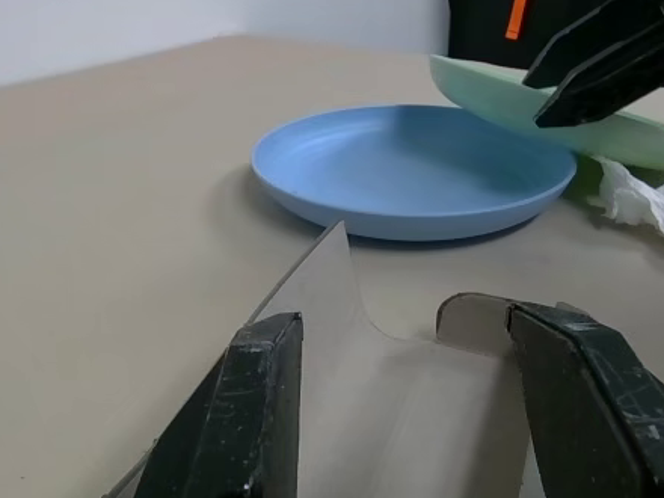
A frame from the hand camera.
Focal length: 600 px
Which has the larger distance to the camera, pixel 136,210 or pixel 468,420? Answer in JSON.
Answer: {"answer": "pixel 136,210"}
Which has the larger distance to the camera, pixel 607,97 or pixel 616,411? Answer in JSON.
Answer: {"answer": "pixel 607,97"}
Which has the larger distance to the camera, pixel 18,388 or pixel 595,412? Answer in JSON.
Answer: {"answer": "pixel 18,388"}
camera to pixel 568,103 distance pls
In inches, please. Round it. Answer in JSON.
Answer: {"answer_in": 11}
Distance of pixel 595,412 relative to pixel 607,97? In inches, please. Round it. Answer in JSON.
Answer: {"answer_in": 10}
